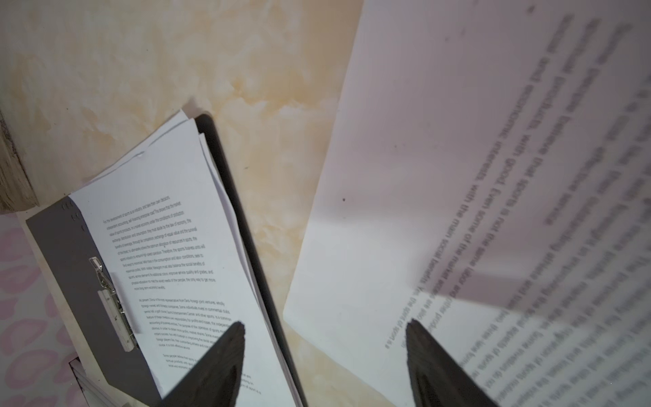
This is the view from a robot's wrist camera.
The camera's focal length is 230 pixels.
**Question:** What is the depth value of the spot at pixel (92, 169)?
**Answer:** approx. 22.5 centimeters

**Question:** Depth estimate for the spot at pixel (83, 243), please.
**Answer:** approx. 28.8 centimeters

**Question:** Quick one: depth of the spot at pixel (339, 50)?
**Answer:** approx. 9.6 centimeters

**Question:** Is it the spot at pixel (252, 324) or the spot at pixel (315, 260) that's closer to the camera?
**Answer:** the spot at pixel (315, 260)

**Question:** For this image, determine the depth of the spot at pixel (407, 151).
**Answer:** approx. 9.5 centimeters

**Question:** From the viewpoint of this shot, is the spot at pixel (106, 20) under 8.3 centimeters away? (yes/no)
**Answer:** no

